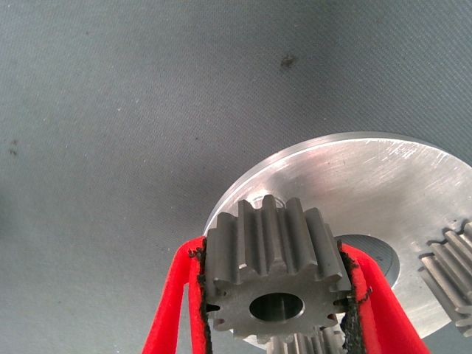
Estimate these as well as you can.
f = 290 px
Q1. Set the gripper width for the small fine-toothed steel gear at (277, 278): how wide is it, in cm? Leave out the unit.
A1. 3.8

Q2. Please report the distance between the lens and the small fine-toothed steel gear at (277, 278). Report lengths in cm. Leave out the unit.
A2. 7.4

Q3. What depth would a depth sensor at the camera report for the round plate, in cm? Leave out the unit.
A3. 11.1

